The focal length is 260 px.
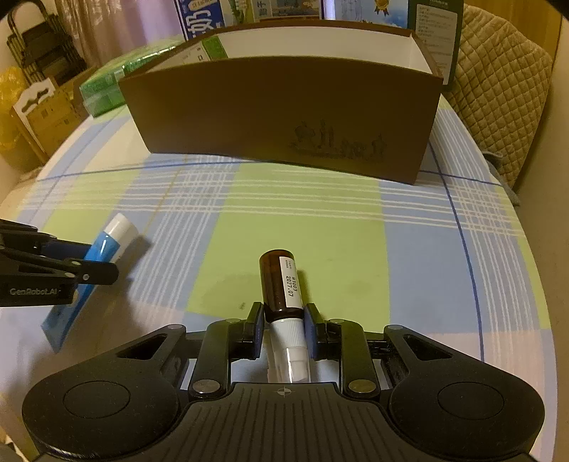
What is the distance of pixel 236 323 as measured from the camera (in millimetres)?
101

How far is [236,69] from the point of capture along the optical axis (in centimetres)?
19.5

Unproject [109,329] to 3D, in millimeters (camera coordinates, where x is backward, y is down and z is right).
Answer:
(-183, 71, -147)

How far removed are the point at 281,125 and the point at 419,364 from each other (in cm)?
23.3

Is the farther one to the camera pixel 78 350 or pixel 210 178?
pixel 210 178

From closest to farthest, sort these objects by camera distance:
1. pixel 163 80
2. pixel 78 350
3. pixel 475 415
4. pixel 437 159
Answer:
pixel 475 415
pixel 78 350
pixel 163 80
pixel 437 159

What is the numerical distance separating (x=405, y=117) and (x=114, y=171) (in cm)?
37.1

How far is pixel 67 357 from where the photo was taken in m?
0.167

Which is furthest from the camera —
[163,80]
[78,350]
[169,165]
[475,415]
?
[169,165]

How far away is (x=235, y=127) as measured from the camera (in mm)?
255

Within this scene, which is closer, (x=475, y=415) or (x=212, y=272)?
(x=475, y=415)

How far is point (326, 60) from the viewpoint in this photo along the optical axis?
0.168m

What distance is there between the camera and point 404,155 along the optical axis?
21.8 centimetres

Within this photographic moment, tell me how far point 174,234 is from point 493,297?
28.8cm

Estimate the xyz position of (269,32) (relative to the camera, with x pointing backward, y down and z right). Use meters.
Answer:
(-0.341, -0.361, -0.024)

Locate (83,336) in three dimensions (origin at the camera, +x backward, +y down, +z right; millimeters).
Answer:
(-180, 81, -179)

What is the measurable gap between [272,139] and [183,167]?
0.118 meters

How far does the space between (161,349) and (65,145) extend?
2.109 ft

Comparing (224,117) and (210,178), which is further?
(210,178)

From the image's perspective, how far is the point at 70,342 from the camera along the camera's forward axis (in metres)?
0.176

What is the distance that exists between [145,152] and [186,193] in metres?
0.141

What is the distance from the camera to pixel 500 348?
13.9cm

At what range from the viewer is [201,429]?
0.140 ft
